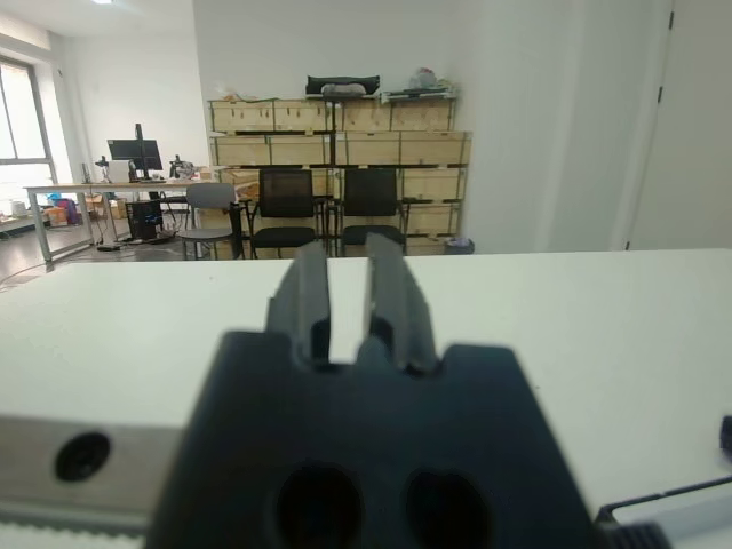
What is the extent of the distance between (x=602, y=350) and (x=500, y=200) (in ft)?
8.411

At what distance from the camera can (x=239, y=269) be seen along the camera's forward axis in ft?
1.955

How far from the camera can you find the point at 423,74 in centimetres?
254.2

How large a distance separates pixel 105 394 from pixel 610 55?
3260mm

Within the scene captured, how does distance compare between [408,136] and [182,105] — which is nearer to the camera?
[408,136]

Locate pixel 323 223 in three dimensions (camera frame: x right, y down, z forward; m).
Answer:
(-0.175, -0.405, 2.595)

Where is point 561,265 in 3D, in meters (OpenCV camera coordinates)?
(0.378, -0.018, 0.592)

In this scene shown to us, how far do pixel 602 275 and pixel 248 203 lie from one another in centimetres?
222.8

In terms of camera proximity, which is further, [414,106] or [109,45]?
[109,45]

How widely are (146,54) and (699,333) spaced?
15.407ft

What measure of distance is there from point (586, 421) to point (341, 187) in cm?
246.6

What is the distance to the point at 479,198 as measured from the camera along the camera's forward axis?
2630 millimetres

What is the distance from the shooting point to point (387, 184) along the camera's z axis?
8.278ft

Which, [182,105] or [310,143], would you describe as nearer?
[310,143]

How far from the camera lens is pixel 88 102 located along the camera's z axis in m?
3.684

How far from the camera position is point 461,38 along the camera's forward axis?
2525mm

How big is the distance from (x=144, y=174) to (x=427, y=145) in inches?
94.37

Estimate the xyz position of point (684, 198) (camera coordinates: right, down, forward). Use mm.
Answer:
(2101, -483, 2042)

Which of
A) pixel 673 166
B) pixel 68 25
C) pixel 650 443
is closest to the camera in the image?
pixel 650 443

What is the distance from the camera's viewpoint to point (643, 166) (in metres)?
2.408

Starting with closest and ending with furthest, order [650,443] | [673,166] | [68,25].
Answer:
[650,443], [673,166], [68,25]

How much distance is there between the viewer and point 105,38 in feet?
11.447

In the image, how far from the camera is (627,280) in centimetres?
51.5
